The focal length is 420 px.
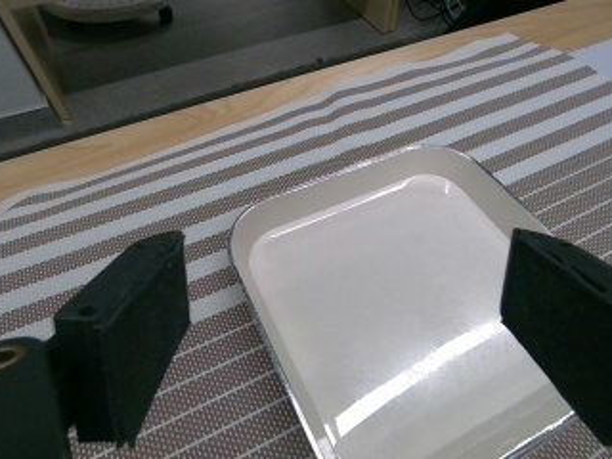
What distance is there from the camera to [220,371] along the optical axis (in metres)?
0.209

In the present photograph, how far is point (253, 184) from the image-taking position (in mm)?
288

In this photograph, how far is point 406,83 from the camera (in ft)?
0.977

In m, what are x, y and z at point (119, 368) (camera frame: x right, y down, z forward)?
(-0.030, 0.022, 0.067)

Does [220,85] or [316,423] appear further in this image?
[220,85]

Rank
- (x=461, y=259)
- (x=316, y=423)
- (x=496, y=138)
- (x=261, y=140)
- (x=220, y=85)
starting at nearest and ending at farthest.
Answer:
1. (x=316, y=423)
2. (x=461, y=259)
3. (x=496, y=138)
4. (x=261, y=140)
5. (x=220, y=85)

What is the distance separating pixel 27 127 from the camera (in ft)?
3.602

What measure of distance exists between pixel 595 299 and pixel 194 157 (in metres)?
0.301

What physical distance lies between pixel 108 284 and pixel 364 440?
14.2cm

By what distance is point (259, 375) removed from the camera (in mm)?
204

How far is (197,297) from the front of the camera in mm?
239

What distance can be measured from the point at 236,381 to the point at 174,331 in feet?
0.426

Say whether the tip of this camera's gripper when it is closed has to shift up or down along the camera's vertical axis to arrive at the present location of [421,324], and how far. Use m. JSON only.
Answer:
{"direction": "down", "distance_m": 0.037}

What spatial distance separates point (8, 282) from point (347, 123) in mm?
269

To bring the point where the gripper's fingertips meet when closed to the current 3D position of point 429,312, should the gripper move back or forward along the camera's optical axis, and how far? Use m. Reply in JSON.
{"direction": "forward", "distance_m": 0.084}

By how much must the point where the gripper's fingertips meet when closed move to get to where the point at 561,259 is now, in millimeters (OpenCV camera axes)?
(41, -2, -33)

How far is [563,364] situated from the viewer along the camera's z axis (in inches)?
3.08

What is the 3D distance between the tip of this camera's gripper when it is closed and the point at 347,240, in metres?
0.120

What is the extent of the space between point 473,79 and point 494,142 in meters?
0.061

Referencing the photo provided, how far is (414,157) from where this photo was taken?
9.95 inches

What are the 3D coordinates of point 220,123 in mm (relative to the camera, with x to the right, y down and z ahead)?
(-72, -90, 350)

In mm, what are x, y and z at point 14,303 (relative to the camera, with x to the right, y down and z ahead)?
(-202, 51, 283)

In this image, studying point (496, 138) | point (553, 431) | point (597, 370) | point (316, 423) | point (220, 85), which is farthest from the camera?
point (220, 85)

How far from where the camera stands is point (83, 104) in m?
1.535

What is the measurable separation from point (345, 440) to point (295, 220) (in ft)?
0.404

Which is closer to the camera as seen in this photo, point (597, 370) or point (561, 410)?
point (597, 370)

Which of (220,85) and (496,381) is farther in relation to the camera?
(220,85)
